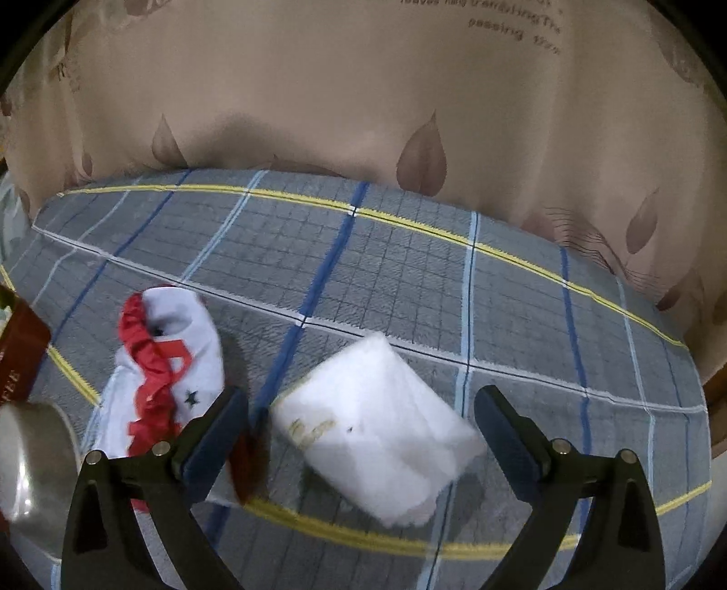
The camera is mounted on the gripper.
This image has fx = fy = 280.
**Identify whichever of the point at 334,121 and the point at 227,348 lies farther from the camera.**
the point at 334,121

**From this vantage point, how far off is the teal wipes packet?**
not in the image

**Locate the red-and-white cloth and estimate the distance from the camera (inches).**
164,372, 4.1 in

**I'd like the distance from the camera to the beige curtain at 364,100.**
7.4 in

